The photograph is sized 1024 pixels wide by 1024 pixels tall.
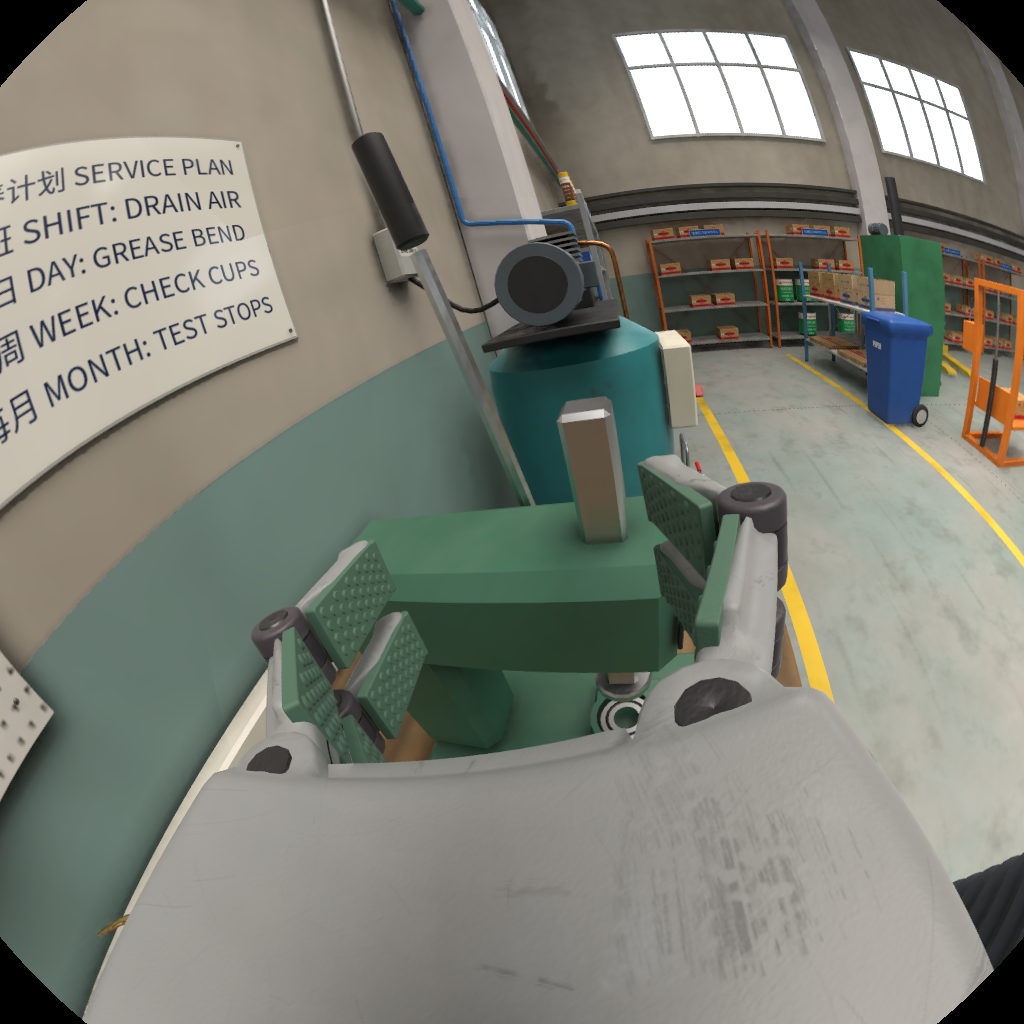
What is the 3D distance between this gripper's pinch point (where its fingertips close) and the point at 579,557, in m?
0.09

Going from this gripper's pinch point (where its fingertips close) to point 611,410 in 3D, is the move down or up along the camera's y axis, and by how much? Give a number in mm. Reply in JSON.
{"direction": "up", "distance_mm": 71}

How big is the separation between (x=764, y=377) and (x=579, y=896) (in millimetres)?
4739

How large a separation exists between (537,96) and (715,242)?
11.310ft

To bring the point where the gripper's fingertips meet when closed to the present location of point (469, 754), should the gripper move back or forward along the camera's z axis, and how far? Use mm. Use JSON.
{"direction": "forward", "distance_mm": 241}

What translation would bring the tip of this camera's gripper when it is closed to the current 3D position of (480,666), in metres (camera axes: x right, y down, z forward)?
(-0.025, 0.082, 0.130)

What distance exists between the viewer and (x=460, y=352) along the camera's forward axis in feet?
0.79

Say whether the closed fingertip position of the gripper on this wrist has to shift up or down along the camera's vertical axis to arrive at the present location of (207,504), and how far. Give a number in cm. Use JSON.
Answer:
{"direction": "up", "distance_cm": 3.2}

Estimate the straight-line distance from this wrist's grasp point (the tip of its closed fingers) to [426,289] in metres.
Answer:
0.20

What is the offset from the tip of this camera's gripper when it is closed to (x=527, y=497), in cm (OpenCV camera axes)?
(0.8, -3.3, 16.7)

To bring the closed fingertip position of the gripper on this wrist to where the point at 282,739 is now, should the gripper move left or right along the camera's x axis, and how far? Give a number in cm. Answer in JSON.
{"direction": "left", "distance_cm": 3.7}

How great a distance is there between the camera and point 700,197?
393.1cm

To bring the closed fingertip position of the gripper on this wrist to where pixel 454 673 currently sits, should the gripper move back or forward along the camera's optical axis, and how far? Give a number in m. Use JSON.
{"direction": "forward", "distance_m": 0.172}

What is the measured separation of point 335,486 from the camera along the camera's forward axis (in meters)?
0.68

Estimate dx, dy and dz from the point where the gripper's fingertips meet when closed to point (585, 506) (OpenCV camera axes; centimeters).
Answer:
(3.5, -2.5, 7.8)

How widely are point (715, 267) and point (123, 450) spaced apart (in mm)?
5983

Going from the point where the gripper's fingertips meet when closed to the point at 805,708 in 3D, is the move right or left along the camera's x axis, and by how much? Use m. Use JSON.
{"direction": "right", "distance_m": 0.023}

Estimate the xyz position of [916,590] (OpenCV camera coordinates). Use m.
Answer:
(1.784, 0.346, 1.099)

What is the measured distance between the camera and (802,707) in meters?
0.03

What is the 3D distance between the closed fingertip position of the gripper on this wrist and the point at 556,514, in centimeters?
13.0
